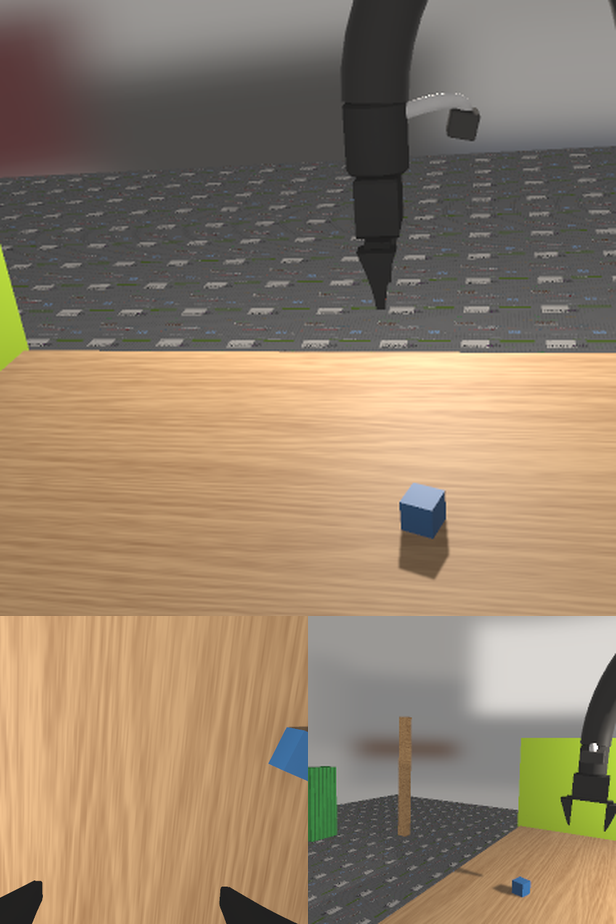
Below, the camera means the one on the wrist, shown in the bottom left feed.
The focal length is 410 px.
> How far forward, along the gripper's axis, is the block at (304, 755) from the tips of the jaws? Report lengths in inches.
5.7 inches
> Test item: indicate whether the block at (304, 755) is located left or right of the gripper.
right
